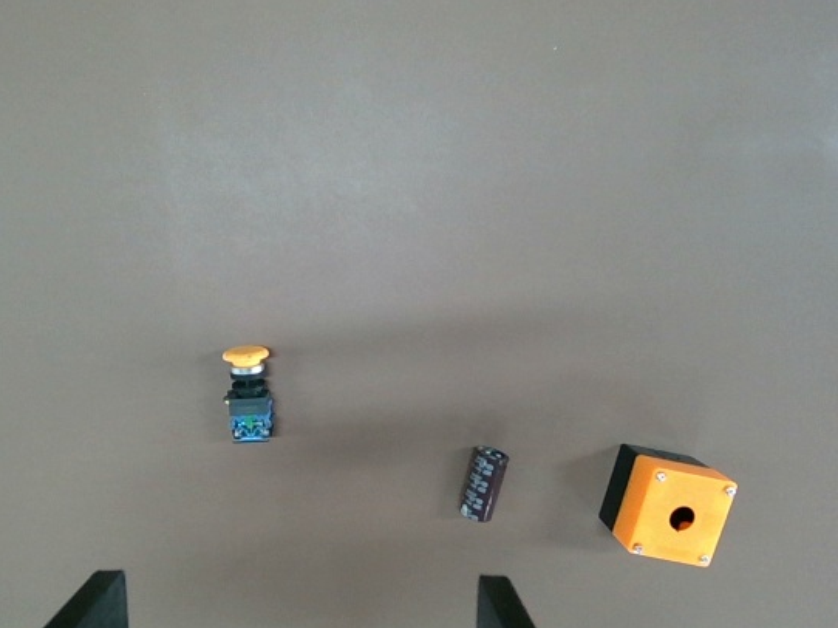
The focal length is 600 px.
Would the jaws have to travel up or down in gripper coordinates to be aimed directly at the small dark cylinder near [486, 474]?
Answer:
down
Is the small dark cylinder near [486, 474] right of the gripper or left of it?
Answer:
right
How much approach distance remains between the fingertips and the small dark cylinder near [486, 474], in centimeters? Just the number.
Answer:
34.9
